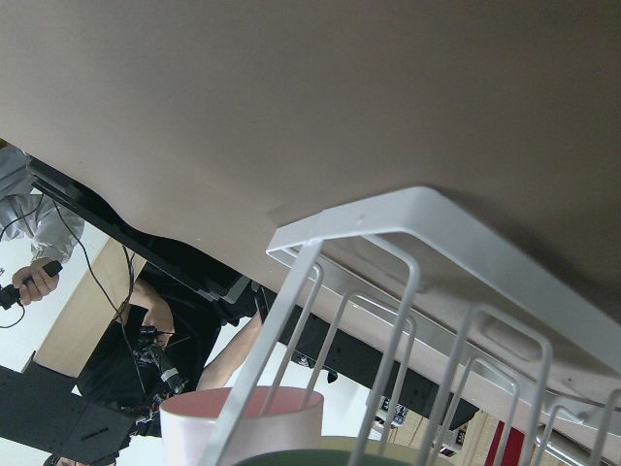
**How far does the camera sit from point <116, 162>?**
Somewhere near 10.8 in.

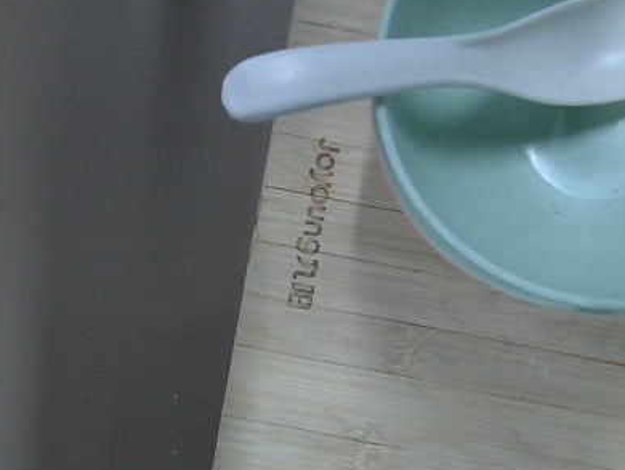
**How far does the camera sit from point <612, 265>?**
Somewhere near 9.0 in.

